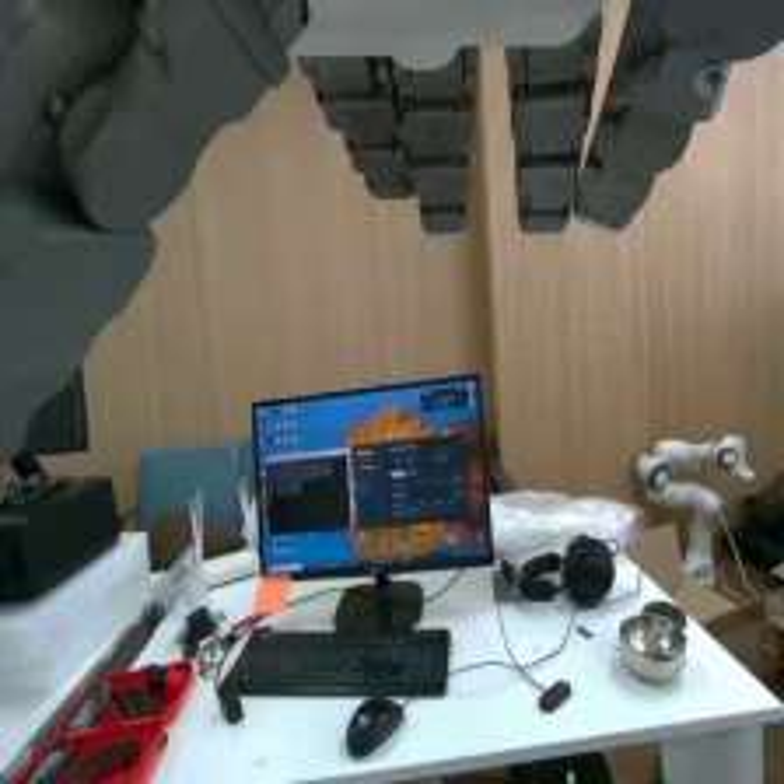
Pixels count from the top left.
State which way the metal bowl located at <652, 645> must move sideways for it to be horizontally centred in the photo.
left
To put the metal bowl located at <652, 645> at the monitor, which way in the frame must it move? Answer with up or down.
up
Is the metal bowl located at <652, 645> sitting left or right of the monitor in the photo?
right
The metal bowl located at <652, 645> narrower than 7.3 in?
yes
